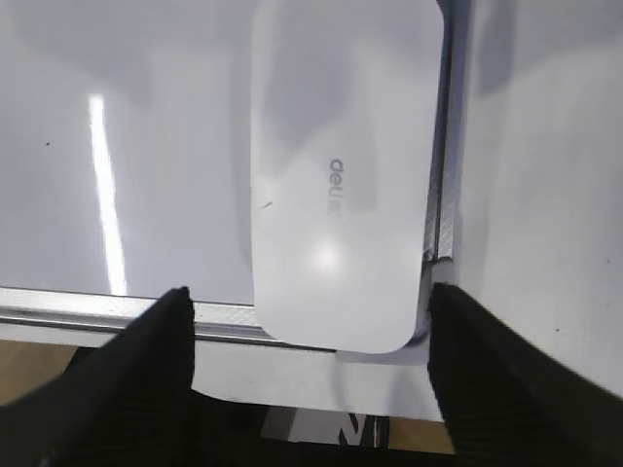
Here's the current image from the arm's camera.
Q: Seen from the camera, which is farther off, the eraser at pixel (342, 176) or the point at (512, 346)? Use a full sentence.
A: Of the two, the eraser at pixel (342, 176) and the point at (512, 346), the farther is the eraser at pixel (342, 176).
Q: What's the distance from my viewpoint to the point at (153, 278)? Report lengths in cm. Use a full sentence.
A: Relative to the camera, the point at (153, 278) sits at a depth of 22.4 centimeters.
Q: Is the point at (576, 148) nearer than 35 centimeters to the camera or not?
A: Yes
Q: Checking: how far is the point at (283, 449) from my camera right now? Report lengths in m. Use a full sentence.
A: The point at (283, 449) has a depth from the camera of 0.257 meters.
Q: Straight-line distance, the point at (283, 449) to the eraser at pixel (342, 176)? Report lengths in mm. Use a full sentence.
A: In the real scene, the point at (283, 449) and the eraser at pixel (342, 176) are separated by 170 millimeters, point to point.
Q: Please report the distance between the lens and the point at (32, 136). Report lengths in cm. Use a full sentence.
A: The z-distance from the camera to the point at (32, 136) is 21.8 centimeters.
